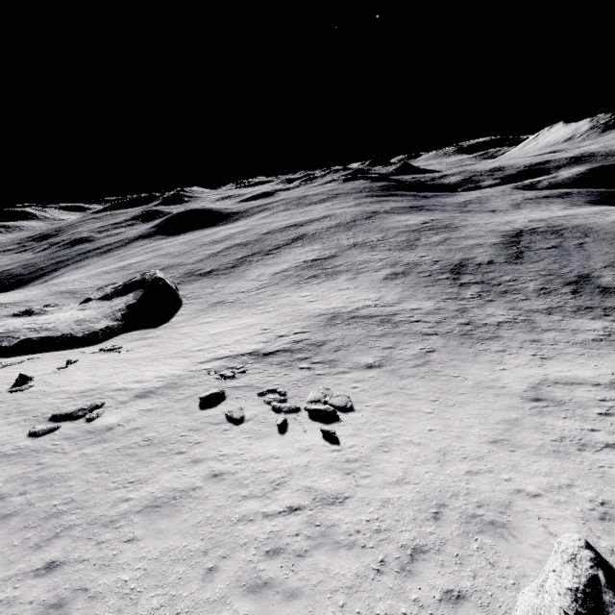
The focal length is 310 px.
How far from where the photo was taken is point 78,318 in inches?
1388

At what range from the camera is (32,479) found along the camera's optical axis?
33.9ft

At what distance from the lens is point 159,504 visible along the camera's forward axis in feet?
29.7

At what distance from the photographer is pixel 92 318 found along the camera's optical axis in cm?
3512

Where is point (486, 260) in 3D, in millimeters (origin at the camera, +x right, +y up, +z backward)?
(22930, 5963, -39344)

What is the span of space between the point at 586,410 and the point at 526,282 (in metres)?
23.0

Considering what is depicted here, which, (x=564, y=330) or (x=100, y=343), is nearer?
(x=564, y=330)

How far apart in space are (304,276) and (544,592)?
43.0m

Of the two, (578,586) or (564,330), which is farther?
(564,330)

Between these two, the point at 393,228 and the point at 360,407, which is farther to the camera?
the point at 393,228

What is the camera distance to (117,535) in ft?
26.6

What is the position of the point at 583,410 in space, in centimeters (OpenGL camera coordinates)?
(1213, -454, -1350)

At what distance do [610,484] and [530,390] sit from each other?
630 centimetres

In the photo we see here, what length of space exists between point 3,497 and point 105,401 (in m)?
6.34

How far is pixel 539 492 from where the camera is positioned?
9055mm

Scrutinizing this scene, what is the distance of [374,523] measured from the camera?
809 cm

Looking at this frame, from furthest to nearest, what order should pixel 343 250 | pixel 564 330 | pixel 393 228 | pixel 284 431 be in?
pixel 393 228
pixel 343 250
pixel 564 330
pixel 284 431

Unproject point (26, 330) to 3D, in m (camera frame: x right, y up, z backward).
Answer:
(-28.71, -2.31, -31.41)

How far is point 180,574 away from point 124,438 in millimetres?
7058

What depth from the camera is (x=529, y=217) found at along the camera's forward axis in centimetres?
5925

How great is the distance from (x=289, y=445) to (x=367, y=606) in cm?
571

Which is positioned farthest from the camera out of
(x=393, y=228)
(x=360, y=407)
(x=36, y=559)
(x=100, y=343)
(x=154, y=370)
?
(x=393, y=228)

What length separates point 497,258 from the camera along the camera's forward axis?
39688 millimetres
